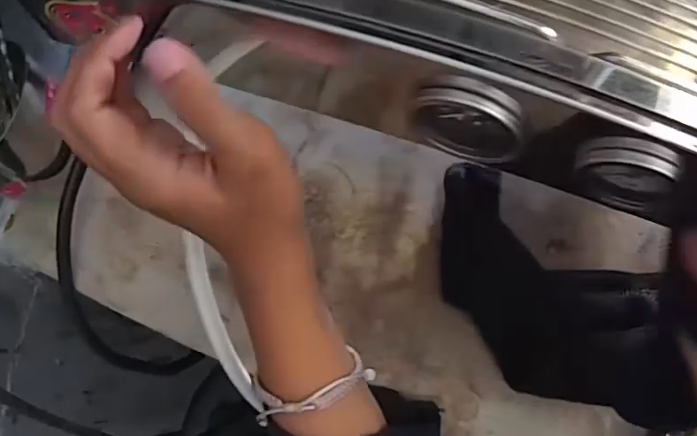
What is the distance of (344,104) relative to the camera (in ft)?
1.031

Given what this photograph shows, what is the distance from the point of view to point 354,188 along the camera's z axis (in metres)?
0.301

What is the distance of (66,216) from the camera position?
29.2 centimetres

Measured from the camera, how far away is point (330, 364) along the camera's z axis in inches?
9.28

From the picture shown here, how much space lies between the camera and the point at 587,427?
0.831 ft

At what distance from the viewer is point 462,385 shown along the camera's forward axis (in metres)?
0.268

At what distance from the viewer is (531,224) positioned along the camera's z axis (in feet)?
0.938
